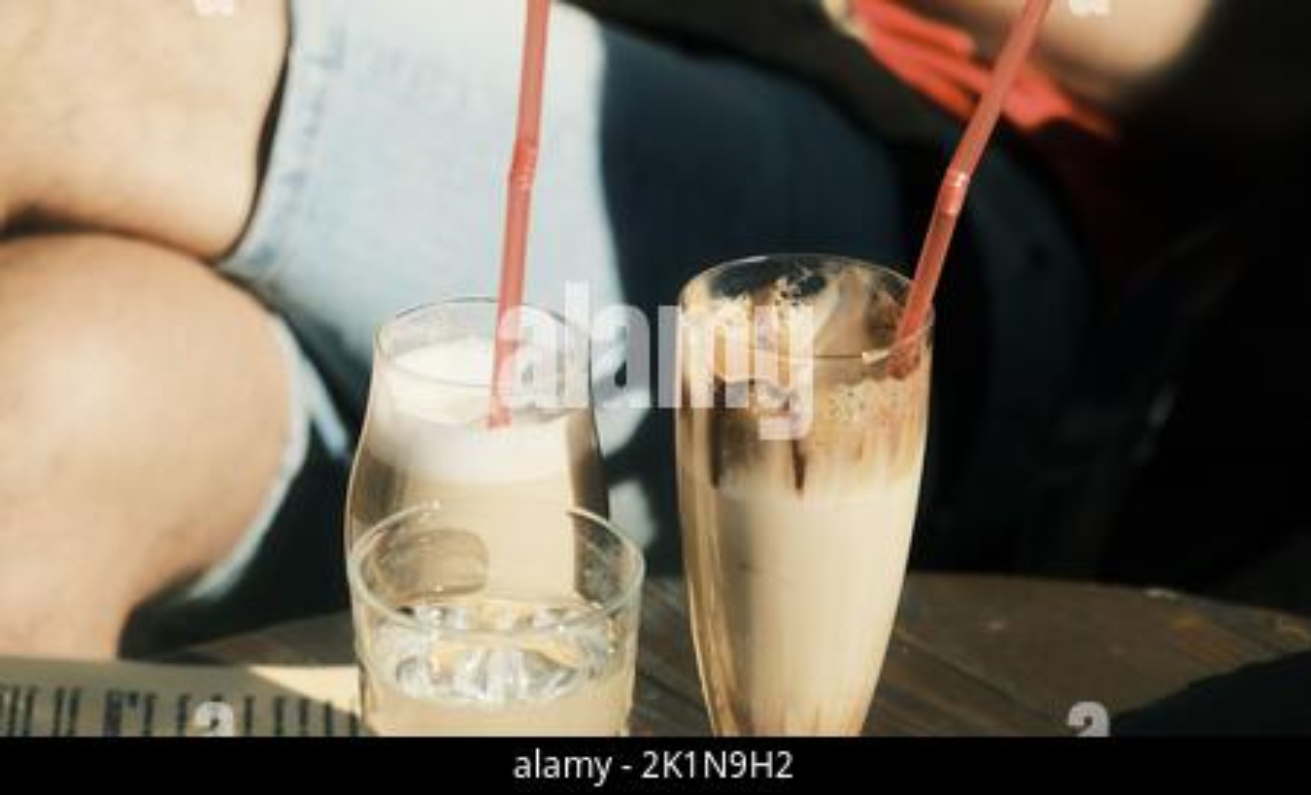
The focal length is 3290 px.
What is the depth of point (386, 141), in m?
1.284
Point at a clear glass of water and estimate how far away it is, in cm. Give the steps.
Position in the image: (496, 621)
Edge pixels: (353, 615), (636, 627)
Size in pixels = sqrt((636 - 353)^2 + (627 - 615)^2) = 283 px
Real size ≈ 7.6 cm
Distance from the camera = focal length * real size / size in pixels = 3290 * 7.6 / 283 = 88.4 cm
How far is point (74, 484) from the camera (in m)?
1.239
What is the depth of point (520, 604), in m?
0.927
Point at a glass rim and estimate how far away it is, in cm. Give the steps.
Position in the image: (493, 633)
Edge pixels: (348, 575), (642, 583)
Size in pixels = sqrt((642 - 348)^2 + (583 - 575)^2) = 294 px
Real size ≈ 7.9 cm
Distance from the camera = focal length * real size / size in pixels = 3290 * 7.9 / 294 = 88.4 cm
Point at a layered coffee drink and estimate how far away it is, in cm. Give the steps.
Position in the image: (799, 484)
Edge pixels: (788, 729), (805, 257)
Size in pixels = sqrt((805 - 788)^2 + (729 - 257)^2) = 472 px
Real size ≈ 13.9 cm
Distance from the camera = focal length * real size / size in pixels = 3290 * 13.9 / 472 = 96.9 cm
